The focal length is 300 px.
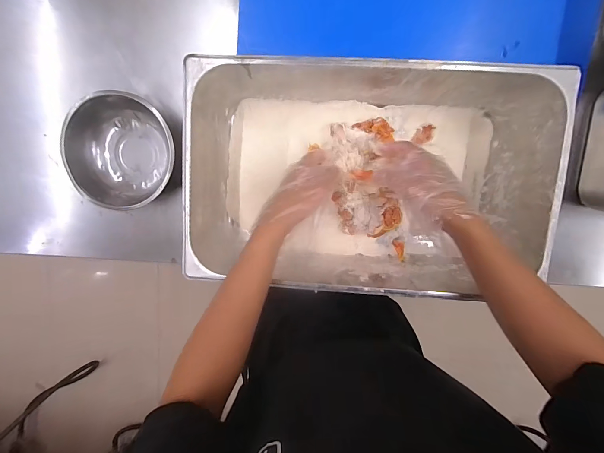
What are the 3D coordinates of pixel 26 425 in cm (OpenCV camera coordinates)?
(-142.5, 102.9, 150.6)

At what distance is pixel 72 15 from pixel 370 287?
30.41 inches

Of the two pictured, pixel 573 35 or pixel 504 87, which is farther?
pixel 573 35

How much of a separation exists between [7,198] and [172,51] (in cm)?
49.6

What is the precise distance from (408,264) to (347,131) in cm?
26.0

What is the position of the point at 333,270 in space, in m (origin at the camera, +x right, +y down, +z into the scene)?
(0.050, 0.071, 0.487)

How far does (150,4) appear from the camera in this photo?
0.55 metres

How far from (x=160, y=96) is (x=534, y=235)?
670 millimetres

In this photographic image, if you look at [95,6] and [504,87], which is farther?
[95,6]

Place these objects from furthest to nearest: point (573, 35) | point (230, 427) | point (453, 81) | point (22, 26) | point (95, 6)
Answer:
point (22, 26)
point (95, 6)
point (573, 35)
point (453, 81)
point (230, 427)

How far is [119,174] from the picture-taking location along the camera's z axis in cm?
56.2

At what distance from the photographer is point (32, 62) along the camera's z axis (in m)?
0.63

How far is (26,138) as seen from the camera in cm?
65.8

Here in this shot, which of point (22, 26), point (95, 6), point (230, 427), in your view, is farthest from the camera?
point (22, 26)

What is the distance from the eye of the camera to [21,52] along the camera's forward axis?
2.024 feet

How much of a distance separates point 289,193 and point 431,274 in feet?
0.93

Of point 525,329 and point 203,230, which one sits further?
point 203,230

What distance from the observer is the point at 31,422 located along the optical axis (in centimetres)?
153.4

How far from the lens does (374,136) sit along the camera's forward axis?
1.657ft

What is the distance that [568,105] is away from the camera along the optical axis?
39.1cm

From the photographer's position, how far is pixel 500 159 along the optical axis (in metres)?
0.51

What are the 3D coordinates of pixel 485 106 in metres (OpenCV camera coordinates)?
(0.303, -0.200, 0.496)

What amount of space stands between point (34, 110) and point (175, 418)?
774mm
